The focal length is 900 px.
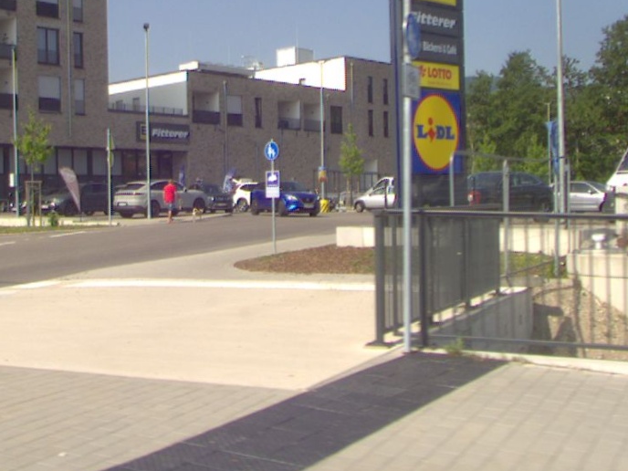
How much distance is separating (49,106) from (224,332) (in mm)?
51507

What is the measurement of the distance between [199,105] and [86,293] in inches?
2297

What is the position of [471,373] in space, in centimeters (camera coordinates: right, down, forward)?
(128, 111, 781)

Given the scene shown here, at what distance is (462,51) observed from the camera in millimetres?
23793

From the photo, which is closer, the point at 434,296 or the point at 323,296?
the point at 434,296

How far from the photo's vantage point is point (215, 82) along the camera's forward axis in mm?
70704

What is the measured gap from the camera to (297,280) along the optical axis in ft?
56.1

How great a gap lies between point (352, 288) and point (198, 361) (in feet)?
23.4

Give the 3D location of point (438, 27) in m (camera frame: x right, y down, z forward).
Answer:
(3.02, -4.98, 22.95)

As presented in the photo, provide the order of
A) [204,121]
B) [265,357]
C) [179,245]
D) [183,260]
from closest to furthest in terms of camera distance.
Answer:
[265,357] → [183,260] → [179,245] → [204,121]

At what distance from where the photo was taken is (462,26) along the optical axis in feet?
77.7

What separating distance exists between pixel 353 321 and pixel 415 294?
1388 mm

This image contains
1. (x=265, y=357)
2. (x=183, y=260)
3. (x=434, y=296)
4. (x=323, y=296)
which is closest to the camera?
(x=265, y=357)

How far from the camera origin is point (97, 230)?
111 ft

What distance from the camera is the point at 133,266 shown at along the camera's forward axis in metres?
21.3

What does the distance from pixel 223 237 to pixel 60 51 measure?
34.7 m

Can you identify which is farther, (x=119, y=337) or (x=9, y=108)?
(x=9, y=108)

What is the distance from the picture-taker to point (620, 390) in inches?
294

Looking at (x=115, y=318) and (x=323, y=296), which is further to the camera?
(x=323, y=296)

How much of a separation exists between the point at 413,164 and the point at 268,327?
12378mm

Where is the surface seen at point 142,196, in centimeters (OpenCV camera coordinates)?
(-759, -163, 3884)

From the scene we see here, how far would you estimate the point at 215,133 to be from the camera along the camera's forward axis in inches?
2786

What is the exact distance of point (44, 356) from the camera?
881 centimetres
